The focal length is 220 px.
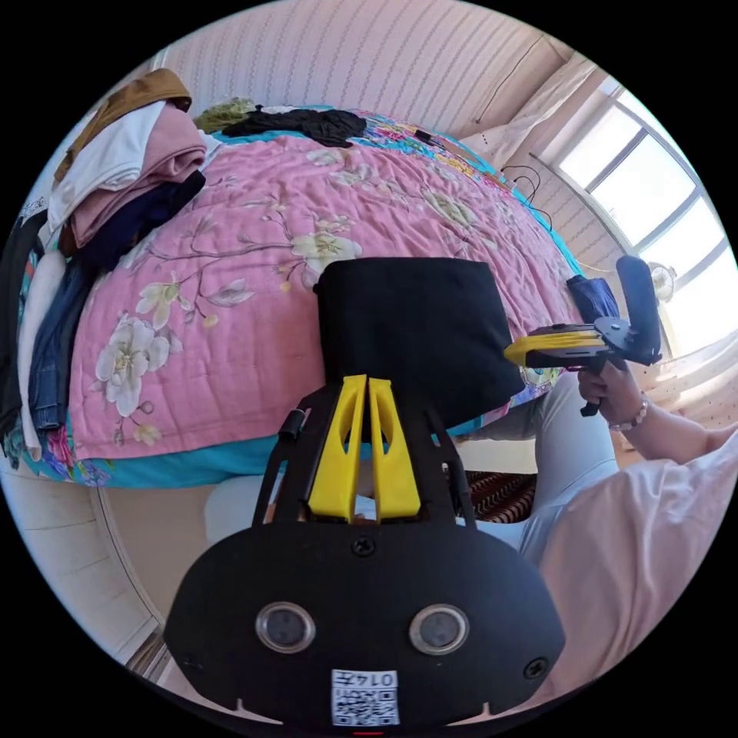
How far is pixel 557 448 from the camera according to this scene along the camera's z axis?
0.36m

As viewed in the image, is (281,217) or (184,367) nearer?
(184,367)

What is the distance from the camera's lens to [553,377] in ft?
1.50

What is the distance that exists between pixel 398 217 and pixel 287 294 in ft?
1.06

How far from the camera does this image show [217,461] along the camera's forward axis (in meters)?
0.22

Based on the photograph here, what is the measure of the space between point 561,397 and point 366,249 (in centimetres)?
59.9

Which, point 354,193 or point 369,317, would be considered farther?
point 354,193

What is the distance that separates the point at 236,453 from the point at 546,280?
890 millimetres

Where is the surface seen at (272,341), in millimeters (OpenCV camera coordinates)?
(-122, -42, 252)

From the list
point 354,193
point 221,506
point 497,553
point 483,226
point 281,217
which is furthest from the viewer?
point 483,226

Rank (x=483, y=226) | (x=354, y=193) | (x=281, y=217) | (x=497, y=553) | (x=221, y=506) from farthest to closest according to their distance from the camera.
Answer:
(x=483, y=226), (x=354, y=193), (x=281, y=217), (x=221, y=506), (x=497, y=553)

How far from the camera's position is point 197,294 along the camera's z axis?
22.6 cm

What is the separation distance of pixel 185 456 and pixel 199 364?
4.65 inches

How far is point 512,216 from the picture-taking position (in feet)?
2.16

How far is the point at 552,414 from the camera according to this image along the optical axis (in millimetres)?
445

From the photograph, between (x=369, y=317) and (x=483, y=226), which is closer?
(x=369, y=317)

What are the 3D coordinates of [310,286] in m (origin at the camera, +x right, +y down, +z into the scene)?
(-0.085, -0.125, 0.281)

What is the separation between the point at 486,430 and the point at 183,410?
89.3 cm

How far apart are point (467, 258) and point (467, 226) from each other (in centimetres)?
16.5

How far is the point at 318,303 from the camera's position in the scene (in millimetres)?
274

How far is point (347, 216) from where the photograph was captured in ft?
1.15

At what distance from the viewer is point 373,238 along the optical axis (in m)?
0.34

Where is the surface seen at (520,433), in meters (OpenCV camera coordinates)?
(0.507, 0.194, 0.622)
